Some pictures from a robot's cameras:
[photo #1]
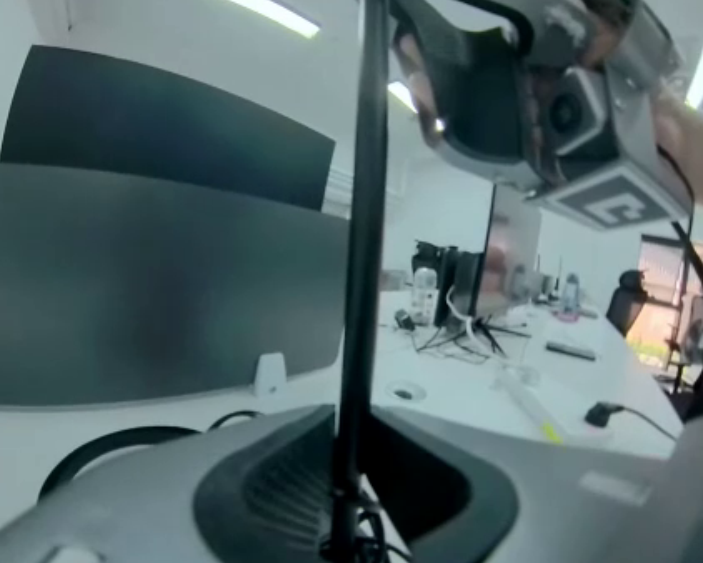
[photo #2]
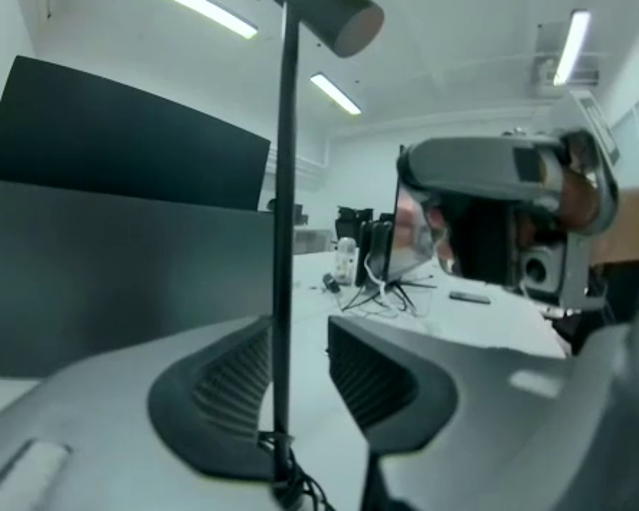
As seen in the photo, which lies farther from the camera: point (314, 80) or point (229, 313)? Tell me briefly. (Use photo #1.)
For point (314, 80) versus point (229, 313), the deeper object is point (314, 80).
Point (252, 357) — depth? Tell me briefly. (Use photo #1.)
The distance from the camera to point (252, 357) is 31.9 centimetres.
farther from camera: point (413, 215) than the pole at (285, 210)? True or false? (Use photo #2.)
true
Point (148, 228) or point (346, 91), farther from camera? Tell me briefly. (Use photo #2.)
Of point (148, 228) and point (346, 91), the one with the larger depth is point (346, 91).
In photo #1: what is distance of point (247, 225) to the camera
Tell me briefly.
Point (247, 225) appears at a camera distance of 28.4 centimetres.
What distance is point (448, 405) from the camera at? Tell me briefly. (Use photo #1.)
Point (448, 405) appears at a camera distance of 36.1 centimetres.
